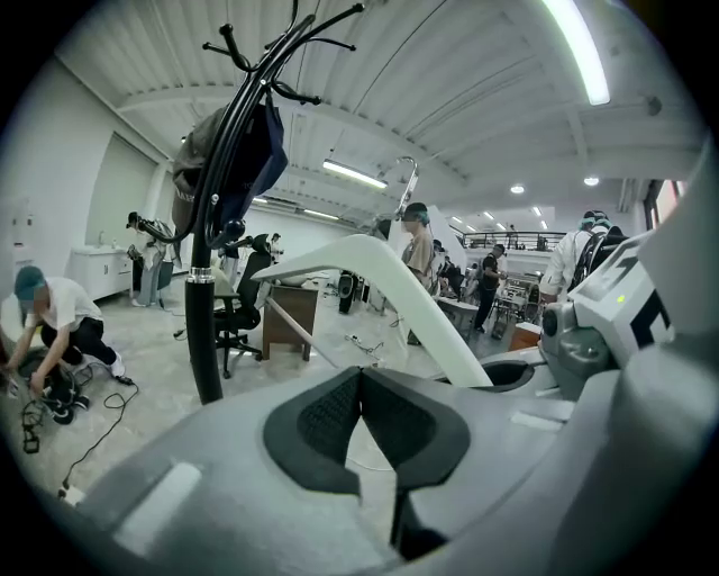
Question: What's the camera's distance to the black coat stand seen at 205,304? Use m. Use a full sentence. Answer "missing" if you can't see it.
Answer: Looking through the camera, the black coat stand seen at 205,304 is about 0.23m away.

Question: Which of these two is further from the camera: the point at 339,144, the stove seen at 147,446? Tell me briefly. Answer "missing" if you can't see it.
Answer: missing

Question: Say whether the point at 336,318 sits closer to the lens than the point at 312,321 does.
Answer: no

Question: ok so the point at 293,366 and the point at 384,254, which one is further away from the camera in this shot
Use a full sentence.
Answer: Depth comparison of the point at 293,366 and the point at 384,254: the farther is the point at 293,366.

